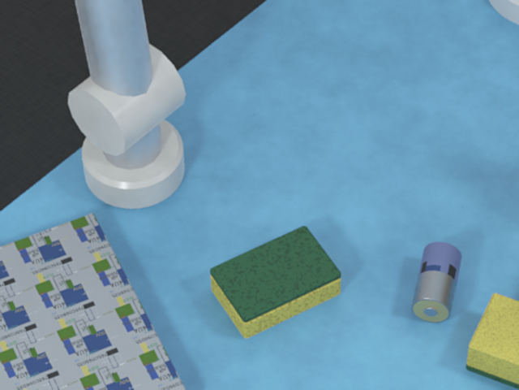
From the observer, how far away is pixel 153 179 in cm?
149.9

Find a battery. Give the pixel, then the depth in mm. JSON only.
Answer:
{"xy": [436, 282], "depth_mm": 1426}

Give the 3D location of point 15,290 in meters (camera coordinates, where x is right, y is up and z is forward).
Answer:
(-0.204, -0.079, 1.436)

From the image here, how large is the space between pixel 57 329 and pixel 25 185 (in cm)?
114.7

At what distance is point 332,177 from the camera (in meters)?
1.541

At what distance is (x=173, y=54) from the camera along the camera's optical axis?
270.2 centimetres

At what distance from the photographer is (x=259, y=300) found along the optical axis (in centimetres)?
142.0

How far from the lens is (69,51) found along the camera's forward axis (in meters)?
2.709

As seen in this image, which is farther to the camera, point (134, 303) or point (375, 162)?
point (375, 162)

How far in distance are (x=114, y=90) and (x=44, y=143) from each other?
3.857 ft

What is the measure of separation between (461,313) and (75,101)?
37.0 cm

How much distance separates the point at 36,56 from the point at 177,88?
4.187ft

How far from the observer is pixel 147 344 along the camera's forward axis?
4.593 feet

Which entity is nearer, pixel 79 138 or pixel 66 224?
pixel 66 224

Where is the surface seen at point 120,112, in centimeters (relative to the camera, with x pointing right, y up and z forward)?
(-11.5, 6.8, 143.0)

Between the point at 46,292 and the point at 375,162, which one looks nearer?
the point at 46,292

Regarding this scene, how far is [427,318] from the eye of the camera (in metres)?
1.436

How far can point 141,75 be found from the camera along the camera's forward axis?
142.8 cm
